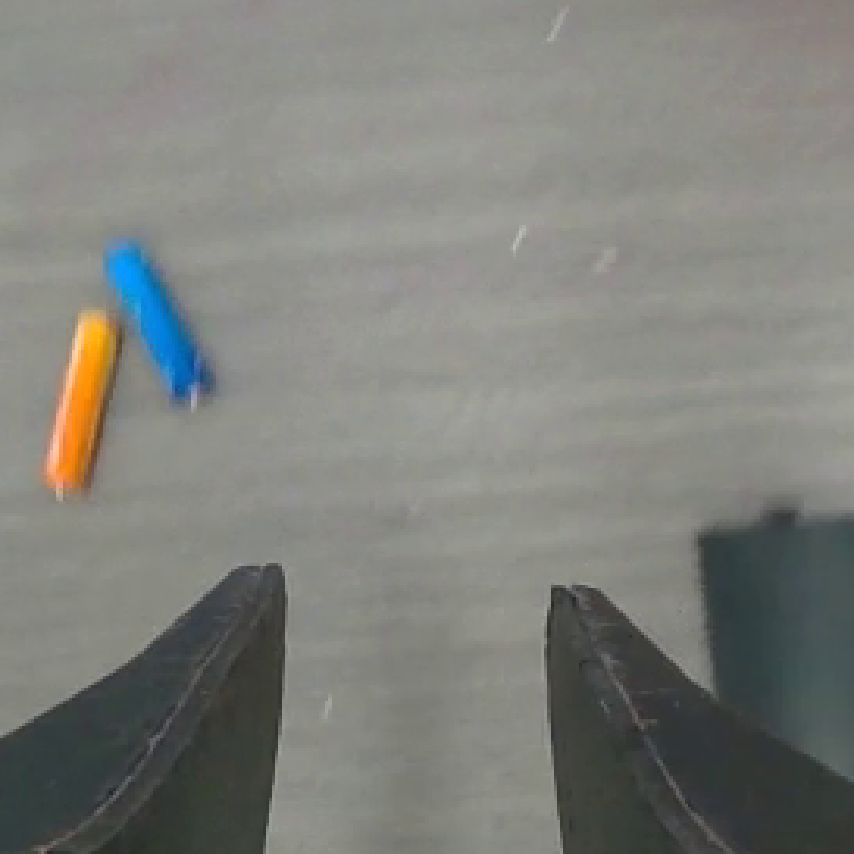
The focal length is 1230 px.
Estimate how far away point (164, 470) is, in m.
0.295
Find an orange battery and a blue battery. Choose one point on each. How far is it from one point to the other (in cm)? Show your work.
Orange battery: at (92, 361), depth ≈ 29.4 cm
Blue battery: at (154, 314), depth ≈ 29.4 cm
Difference in the image plane ≈ 1.9 cm
Depth difference = 29.4 - 29.4 = 0.0 cm
Distance = √(difference in the image plane² + depth difference²) = √(1.9² + 0.0²) = 1.9 cm
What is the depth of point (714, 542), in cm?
27.2
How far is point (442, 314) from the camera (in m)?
0.295
